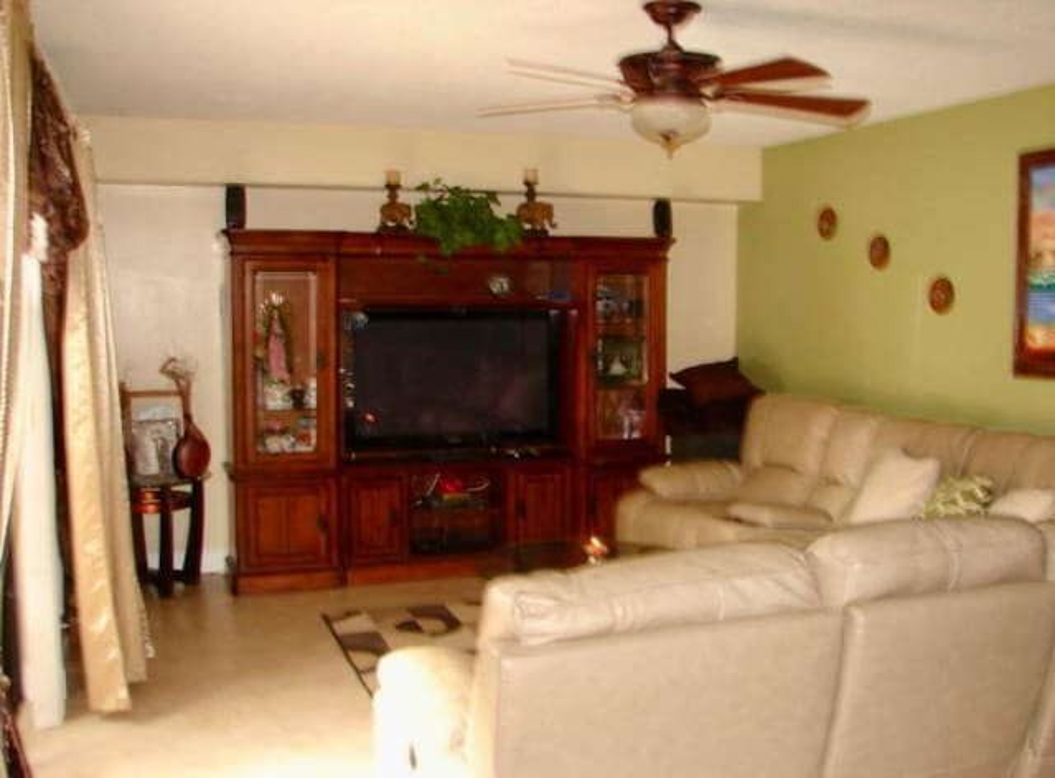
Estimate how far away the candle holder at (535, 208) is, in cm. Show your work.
Edge pixels: (524, 171), (551, 230)
Real size ≈ 36.5 cm
Size in pixels = √((551 − 524)² + (230 − 171)²) = 65 px
Focal length ≈ 1130 px
Depth = focal length × real size / size in pixels = 1130 × 36.5 / 65 = 634.5 cm
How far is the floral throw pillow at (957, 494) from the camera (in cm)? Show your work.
Edge pixels: (927, 500), (994, 497)
Real size ≈ 25.8 cm
Size in pixels = √((994 − 927)² + (500 − 497)²) = 67 px
Depth = focal length × real size / size in pixels = 1130 × 25.8 / 67 = 435.1 cm
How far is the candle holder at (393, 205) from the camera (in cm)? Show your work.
Edge pixels: (397, 170), (393, 231)
Real size ≈ 32.2 cm
Size in pixels = √((397 − 393)² + (231 − 170)²) = 61 px
Depth = focal length × real size / size in pixels = 1130 × 32.2 / 61 = 596.5 cm
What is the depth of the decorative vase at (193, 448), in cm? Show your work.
Edge pixels: (192, 417), (177, 475)
Real size ≈ 30.8 cm
Size in pixels = √((192 − 177)² + (475 − 417)²) = 60 px
Depth = focal length × real size / size in pixels = 1130 × 30.8 / 60 = 580.1 cm
